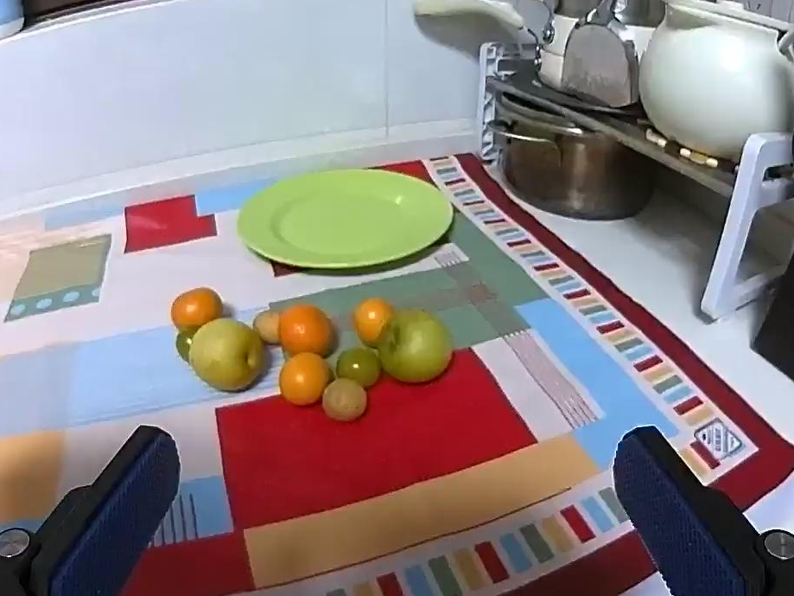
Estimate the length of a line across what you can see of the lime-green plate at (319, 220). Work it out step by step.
Actual size ~ 21.8 cm
Edge pixels: (238, 219), (451, 219)
Apparent size = 451 - 238 = 213 px
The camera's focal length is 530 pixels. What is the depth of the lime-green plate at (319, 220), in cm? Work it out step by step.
Distance = focal length * actual size / apparent size = 530 * 21.8 / 213 = 54.2 cm
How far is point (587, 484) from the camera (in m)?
0.280
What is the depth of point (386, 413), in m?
0.335
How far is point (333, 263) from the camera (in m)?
0.457
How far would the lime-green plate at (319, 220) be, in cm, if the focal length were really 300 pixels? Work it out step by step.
Distance = focal length * actual size / apparent size = 300 * 21.8 / 213 = 30.7 cm
